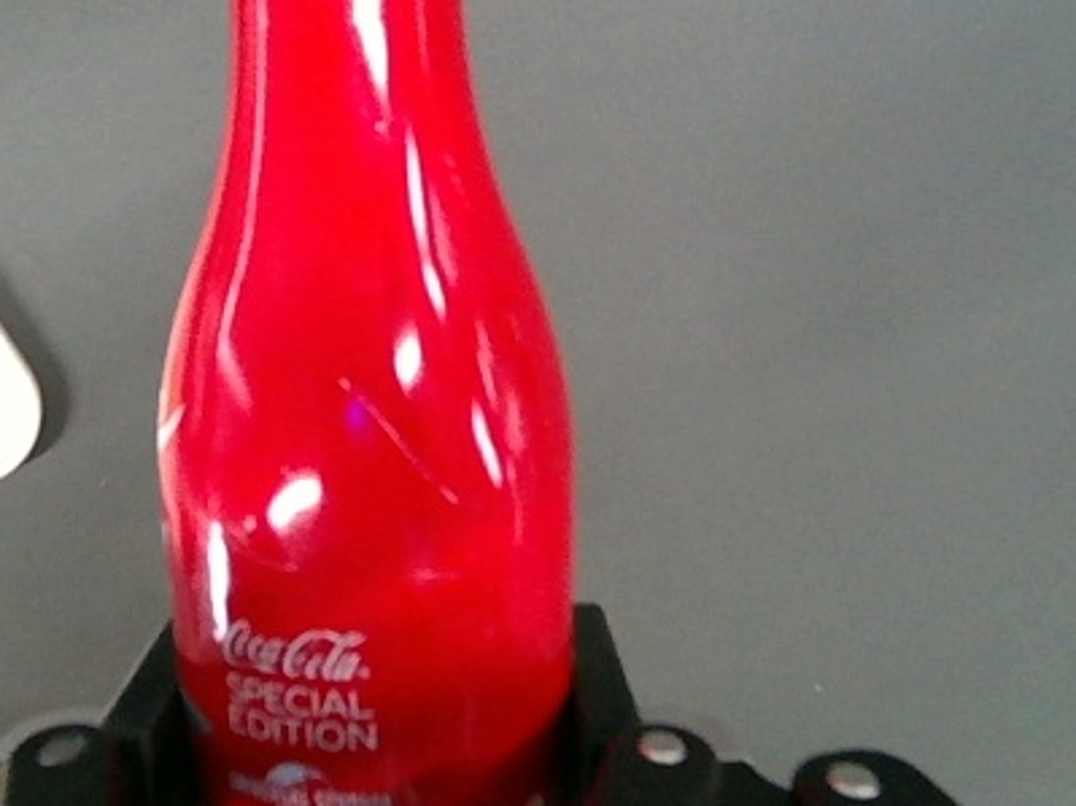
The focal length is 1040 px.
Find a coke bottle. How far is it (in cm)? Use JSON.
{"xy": [365, 443], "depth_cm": 10.7}
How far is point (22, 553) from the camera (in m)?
0.447
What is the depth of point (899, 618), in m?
0.494
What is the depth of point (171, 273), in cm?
41.7
